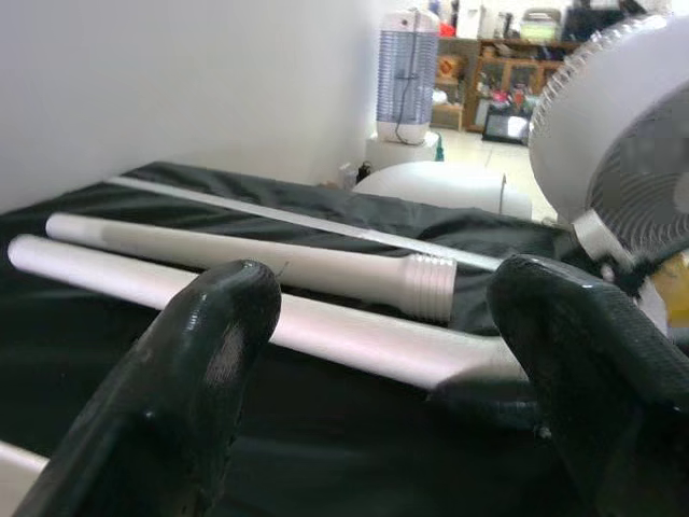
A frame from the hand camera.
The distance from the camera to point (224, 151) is 31.9 inches.
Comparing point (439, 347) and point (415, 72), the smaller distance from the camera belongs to point (439, 347).
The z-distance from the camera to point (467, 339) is 10.8 inches.
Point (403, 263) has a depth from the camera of 14.2 inches.
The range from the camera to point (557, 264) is 3.4 inches.
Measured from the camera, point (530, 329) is 3.3 inches away.
